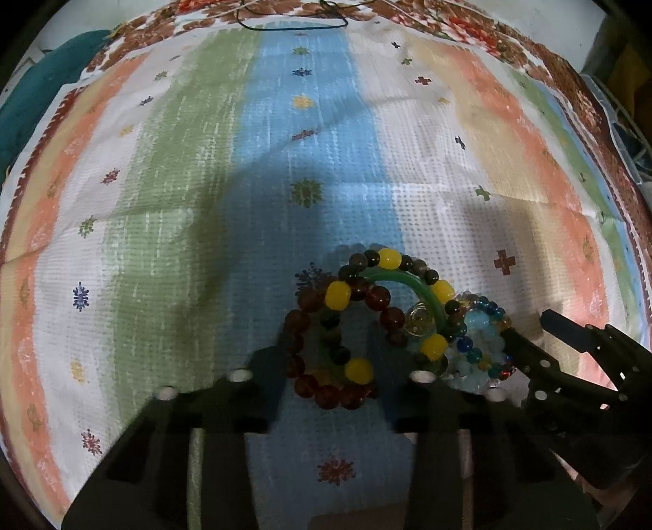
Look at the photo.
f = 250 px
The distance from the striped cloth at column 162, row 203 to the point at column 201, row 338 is 0.102 meters.
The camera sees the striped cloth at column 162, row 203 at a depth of 0.148 meters.
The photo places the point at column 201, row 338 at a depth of 0.127 meters.
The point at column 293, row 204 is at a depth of 0.155 meters.
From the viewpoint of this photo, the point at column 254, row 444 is 0.110 meters away.
